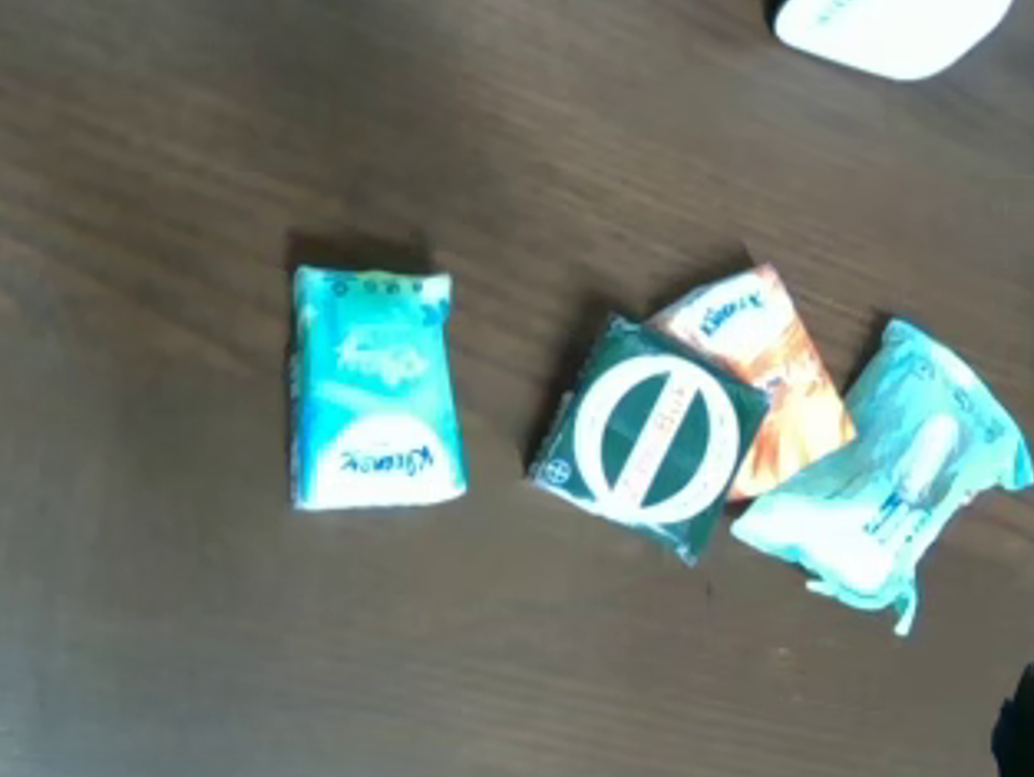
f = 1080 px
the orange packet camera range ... 38.9cm.
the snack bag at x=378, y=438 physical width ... 4.9cm.
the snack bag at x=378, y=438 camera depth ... 32.9cm.
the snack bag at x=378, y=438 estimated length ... 7.2cm.
